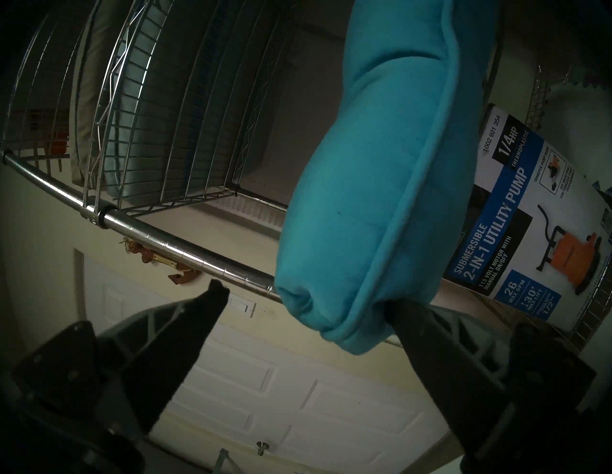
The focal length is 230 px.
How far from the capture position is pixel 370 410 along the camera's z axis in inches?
37.83

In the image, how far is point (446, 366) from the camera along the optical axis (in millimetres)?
63

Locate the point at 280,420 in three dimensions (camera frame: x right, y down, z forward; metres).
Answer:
(-0.120, 0.916, 1.041)

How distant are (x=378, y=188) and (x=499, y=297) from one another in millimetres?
293

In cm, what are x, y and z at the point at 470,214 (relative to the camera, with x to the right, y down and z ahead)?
(18.4, -2.3, 24.2)

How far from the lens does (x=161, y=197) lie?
0.398 meters

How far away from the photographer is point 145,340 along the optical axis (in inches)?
2.65

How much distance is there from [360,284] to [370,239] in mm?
20

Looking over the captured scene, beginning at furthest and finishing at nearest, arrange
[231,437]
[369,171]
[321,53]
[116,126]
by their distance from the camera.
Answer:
[231,437], [321,53], [116,126], [369,171]

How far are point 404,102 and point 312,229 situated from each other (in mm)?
66

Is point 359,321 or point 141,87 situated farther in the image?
point 141,87

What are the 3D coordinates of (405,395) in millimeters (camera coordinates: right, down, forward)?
(441, 702, 920)

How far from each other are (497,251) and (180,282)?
92.6 centimetres

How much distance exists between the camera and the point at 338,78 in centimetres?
68.9

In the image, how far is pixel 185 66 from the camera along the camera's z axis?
319mm

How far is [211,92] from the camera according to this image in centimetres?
41.3

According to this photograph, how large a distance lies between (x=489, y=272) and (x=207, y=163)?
555 mm

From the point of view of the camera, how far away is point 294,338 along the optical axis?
869 millimetres

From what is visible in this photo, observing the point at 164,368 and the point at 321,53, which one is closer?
the point at 164,368

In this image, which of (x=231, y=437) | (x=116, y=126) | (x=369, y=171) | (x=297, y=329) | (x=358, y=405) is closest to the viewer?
(x=369, y=171)

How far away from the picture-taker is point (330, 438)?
104.0cm

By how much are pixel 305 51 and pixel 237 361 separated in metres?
1.210

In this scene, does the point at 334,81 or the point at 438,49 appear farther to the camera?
the point at 334,81
